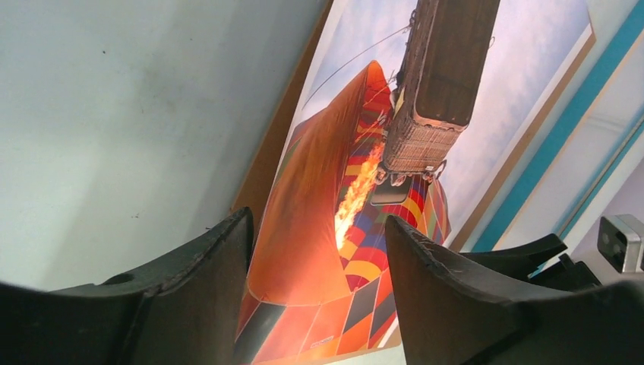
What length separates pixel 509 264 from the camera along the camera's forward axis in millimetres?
342

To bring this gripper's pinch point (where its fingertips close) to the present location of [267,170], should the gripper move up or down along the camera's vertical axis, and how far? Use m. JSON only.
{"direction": "up", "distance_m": 0.025}

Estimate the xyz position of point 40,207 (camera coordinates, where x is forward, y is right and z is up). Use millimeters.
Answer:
(127, -112, -9)

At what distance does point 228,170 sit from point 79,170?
0.203ft

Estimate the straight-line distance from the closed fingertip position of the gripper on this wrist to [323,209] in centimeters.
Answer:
6.9

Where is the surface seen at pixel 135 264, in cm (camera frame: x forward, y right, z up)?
(16.0, -9.3, -4.0)

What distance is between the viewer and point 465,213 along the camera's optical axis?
346mm

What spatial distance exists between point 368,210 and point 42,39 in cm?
20.1

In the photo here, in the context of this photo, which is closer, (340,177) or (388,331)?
(340,177)

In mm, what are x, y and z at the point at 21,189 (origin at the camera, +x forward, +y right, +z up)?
(122, -114, -2)

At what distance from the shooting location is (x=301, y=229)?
215 mm

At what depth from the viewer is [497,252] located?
0.352 meters

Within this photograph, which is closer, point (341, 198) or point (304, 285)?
point (341, 198)

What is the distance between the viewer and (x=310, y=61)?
0.532ft

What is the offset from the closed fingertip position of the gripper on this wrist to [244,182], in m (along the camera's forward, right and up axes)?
(0.024, -0.041, 0.019)

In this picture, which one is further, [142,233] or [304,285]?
[304,285]

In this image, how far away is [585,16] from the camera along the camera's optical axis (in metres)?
0.295

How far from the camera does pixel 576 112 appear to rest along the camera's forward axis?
0.373 metres

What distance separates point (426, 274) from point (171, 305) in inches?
2.54

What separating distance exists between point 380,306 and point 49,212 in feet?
0.949

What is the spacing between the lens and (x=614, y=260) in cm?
29.7

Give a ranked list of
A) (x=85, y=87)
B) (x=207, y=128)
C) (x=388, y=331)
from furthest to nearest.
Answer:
(x=388, y=331), (x=207, y=128), (x=85, y=87)

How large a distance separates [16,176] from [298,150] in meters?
0.119

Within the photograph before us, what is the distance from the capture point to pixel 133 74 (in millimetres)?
124

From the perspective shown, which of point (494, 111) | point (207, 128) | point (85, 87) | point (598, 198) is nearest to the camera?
point (85, 87)

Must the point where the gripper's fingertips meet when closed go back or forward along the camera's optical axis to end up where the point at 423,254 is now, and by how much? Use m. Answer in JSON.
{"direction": "back", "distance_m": 0.054}

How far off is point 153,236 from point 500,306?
6.11 inches
